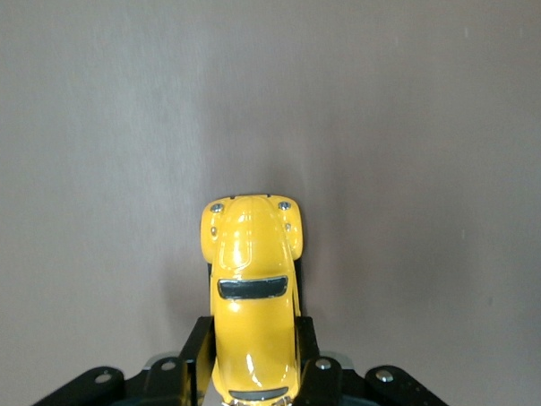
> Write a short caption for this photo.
A yellow toy car sits between the black jaws of a gripper above a plain grey surface.
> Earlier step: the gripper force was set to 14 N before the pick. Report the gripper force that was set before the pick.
14 N
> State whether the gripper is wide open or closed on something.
The gripper is closed on a yellow toy car.
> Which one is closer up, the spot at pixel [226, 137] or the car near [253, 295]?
car near [253, 295]
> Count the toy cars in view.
There is one toy car.
